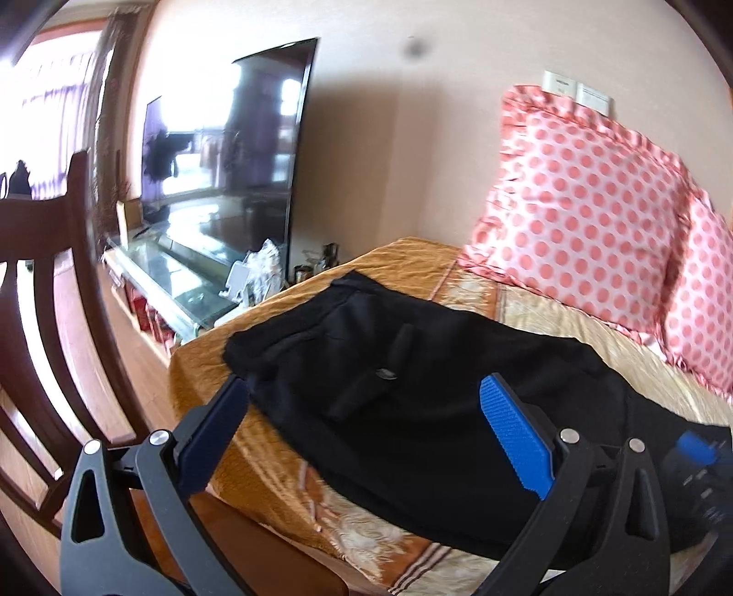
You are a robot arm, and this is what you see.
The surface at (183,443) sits 6.1 centimetres from the camera.
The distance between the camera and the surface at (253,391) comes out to 16.8 centimetres.
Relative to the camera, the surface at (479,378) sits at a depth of 22.6 centimetres.
